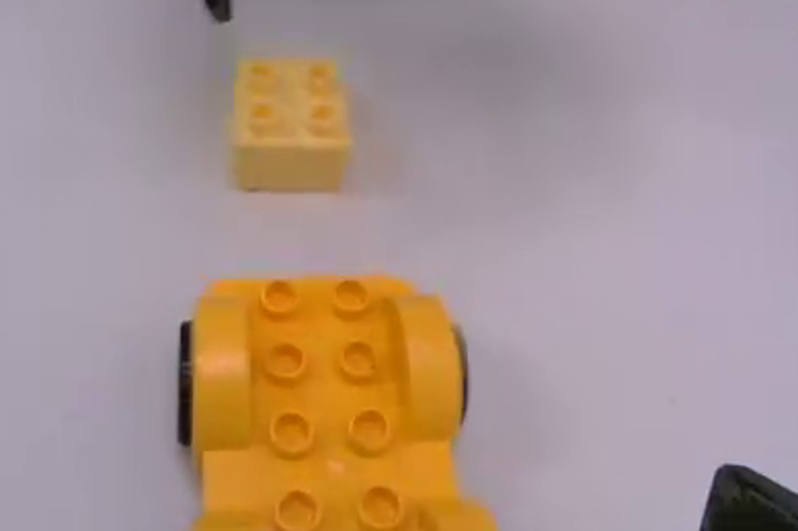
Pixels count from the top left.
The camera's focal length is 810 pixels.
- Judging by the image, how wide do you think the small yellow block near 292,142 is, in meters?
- Best guess: 0.031 m.
